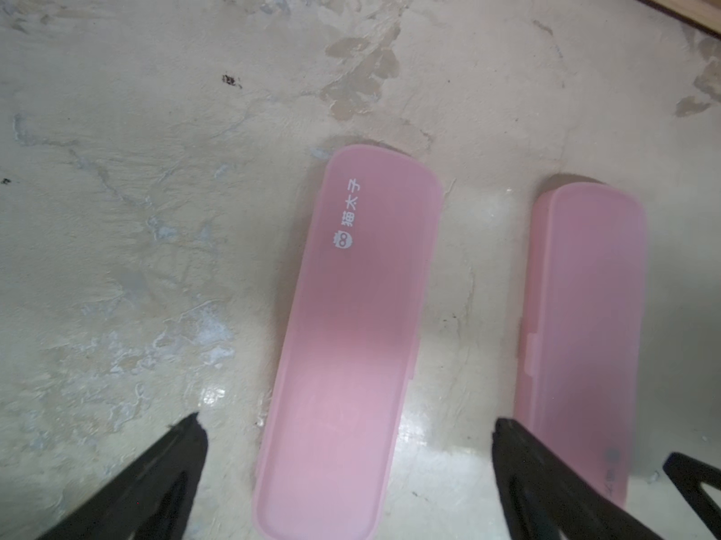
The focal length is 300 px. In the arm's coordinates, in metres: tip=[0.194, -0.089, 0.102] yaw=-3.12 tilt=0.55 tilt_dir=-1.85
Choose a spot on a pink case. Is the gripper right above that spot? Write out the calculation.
Pink case: at (349, 351)
Spot straight below the gripper: (331, 367)
Gap right in the picture ≈ 0.010 m
Gap up in the picture ≈ 0.008 m
Picture right, in the arm's axes = (cos(yaw), sin(yaw)) = (cos(-3.12), sin(-3.12)) = (-1.000, -0.022)
Picture up, in the arm's axes = (-sin(yaw), cos(yaw)) = (0.022, -1.000)
Move = gap right · picture right + gap up · picture up = 0.010 · (-1.000, -0.022) + 0.008 · (0.022, -1.000) = (-0.010, -0.008) m
Target = tip + move = (0.194, -0.089) + (-0.010, -0.008) = (0.184, -0.097) m
Length of the move = √((-0.010)² + (-0.008)²) = 0.013 m
Lined up (within 0.02 m)? 0.013 < 0.02, so yes
